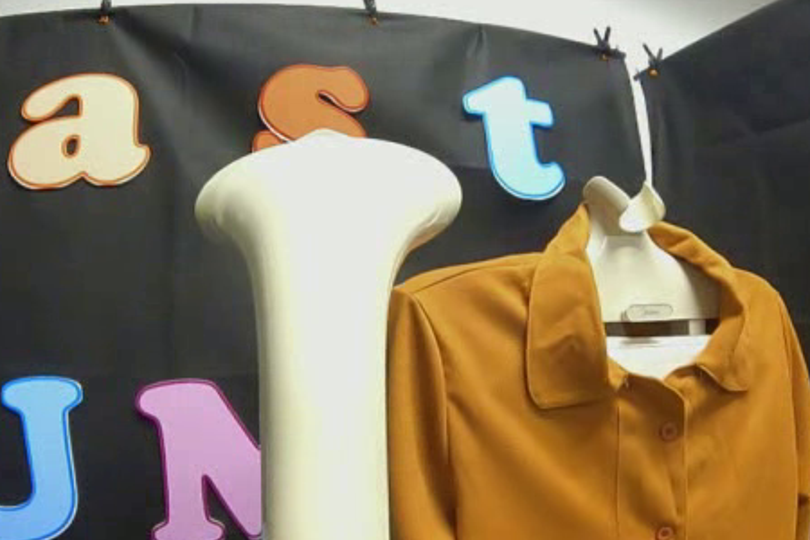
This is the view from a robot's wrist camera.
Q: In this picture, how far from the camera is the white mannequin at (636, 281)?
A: Depth: 438 millimeters.
